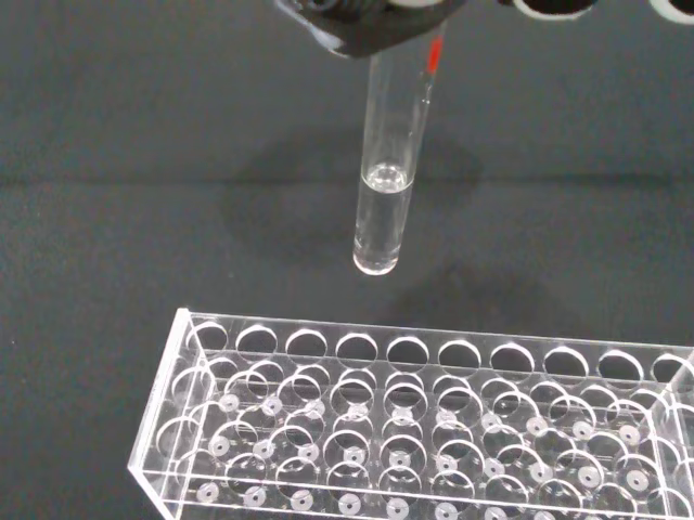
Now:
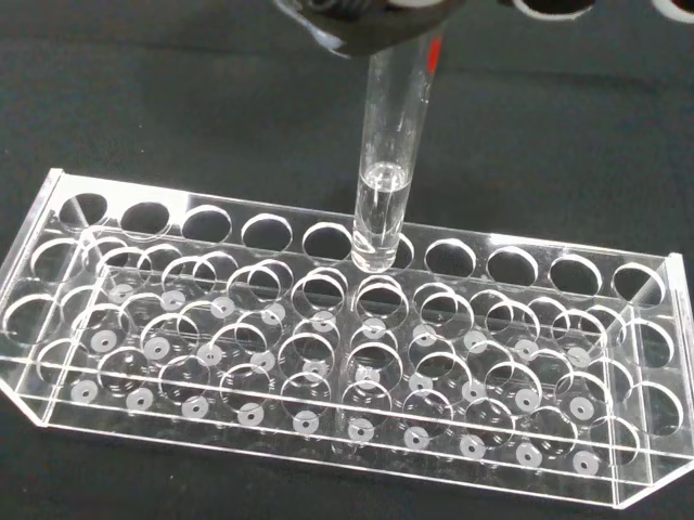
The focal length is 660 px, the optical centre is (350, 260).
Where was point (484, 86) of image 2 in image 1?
[516, 191]
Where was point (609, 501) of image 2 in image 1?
out of view
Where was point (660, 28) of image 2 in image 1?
[669, 125]
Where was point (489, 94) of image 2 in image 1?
[522, 199]
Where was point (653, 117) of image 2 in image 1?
[670, 208]
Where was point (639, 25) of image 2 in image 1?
[649, 124]
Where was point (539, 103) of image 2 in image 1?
[567, 203]
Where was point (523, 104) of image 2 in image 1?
[553, 205]
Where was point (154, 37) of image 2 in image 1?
[230, 173]
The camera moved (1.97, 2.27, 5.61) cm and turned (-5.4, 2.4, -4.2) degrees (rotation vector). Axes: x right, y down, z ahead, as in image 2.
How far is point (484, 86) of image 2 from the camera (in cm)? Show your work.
Same point in image 1: (516, 191)
Lens distortion: small
Corrected for the turn = (516, 191) rotated by (5.4, -2.4, 4.2) degrees = (496, 140)
Parallax in y = 140 - 86 = 54 px
Pixels from centre = 140 - 260 = -120 px
Depth = (focal length · move down - pixels from centre · move ahead) / parallax = (660 · 2.27 - (-120) · 5.61) / 54 = (1498.2 - (-673.2)) / 54 = 2171.4 / 54 = 40.2 cm
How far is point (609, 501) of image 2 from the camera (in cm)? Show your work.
Same point in image 1: out of view, so can't triangulate
Estimated depth ≈ 27.4 cm
